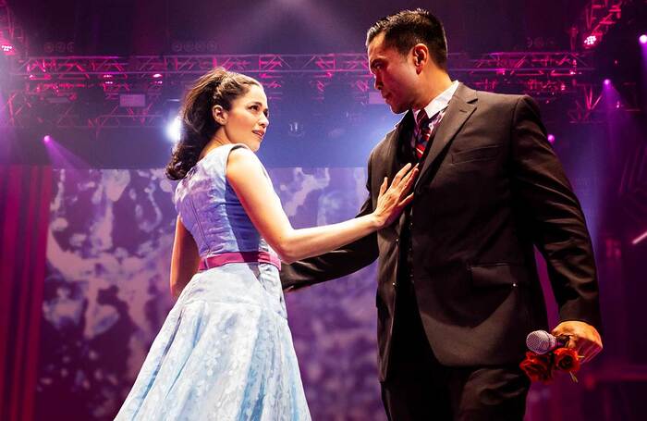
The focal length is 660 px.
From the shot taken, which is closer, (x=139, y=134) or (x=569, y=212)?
(x=569, y=212)

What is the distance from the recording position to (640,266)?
7.89 meters

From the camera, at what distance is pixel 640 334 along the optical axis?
7672mm

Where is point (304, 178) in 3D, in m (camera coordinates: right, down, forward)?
(-0.23, -0.40, 8.09)

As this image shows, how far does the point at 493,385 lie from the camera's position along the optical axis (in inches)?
70.4

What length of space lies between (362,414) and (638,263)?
3736 millimetres

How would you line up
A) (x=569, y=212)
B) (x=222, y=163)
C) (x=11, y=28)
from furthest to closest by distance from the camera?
(x=11, y=28)
(x=222, y=163)
(x=569, y=212)

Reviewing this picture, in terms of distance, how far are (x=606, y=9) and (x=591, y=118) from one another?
139cm

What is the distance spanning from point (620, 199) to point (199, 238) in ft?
23.4

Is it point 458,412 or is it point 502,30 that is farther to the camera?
point 502,30

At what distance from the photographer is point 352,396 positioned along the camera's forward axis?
24.5 ft

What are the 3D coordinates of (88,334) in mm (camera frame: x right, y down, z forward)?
(-2750, 1448, 7730)

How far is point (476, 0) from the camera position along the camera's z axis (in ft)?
25.2

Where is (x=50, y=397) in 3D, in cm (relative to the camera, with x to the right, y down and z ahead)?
(-316, 216, 766)

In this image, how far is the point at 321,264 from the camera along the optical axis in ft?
8.19

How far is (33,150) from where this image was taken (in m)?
8.32

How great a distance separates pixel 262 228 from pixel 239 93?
56 centimetres

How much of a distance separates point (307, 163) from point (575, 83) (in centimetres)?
330

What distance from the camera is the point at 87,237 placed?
7.93 metres

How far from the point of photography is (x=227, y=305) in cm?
202

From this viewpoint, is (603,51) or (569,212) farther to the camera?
(603,51)

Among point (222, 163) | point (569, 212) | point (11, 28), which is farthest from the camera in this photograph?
point (11, 28)

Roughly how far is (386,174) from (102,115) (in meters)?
6.61
